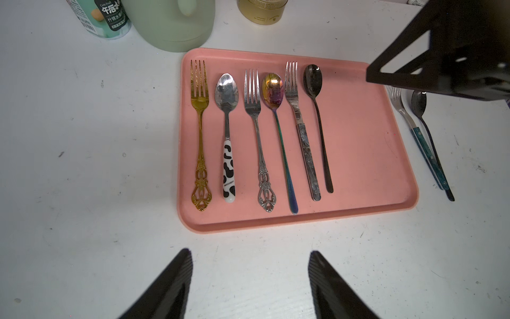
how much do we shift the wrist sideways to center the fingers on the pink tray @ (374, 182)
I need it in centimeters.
20.6 cm right.

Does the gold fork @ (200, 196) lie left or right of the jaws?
Left.

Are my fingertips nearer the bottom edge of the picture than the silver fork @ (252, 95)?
Yes.

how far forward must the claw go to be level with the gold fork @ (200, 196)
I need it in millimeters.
126 mm.

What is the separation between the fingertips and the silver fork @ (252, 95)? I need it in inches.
9.8 in.

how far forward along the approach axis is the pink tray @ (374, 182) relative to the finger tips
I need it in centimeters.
18.6 cm.

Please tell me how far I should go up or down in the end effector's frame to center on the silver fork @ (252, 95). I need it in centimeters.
3.7 cm up.

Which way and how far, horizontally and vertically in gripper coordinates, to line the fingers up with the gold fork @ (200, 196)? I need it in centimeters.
6.8 cm left and 6.4 cm down.

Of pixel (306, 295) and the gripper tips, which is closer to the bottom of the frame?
Pixel (306, 295).

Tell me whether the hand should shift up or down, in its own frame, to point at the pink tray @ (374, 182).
Down.

